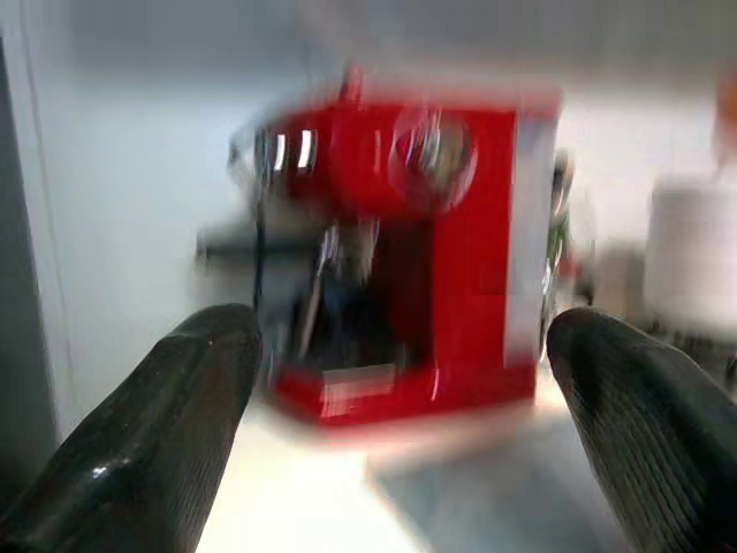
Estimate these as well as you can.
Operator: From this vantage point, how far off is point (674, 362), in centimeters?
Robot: ~6.9 cm.
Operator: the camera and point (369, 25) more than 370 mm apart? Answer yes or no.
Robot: Yes.
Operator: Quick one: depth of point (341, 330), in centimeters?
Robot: ~51.6 cm.
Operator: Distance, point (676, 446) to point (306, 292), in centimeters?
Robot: ~33.9 cm.
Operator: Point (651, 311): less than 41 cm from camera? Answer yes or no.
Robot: No.
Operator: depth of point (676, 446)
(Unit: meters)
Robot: ~0.061 m.
